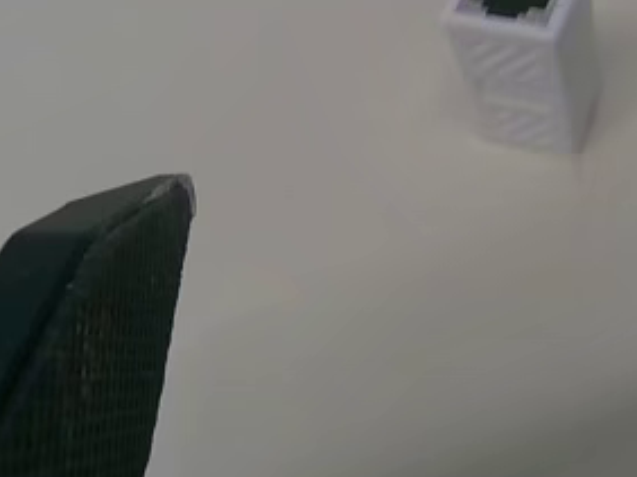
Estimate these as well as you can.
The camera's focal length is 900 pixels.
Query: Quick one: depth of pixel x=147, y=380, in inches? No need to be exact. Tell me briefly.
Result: 4 inches.
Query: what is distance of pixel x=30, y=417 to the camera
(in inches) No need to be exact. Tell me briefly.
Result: Close to 3 inches.
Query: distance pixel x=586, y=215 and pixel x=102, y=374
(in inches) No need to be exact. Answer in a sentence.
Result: They're about 4 inches apart.
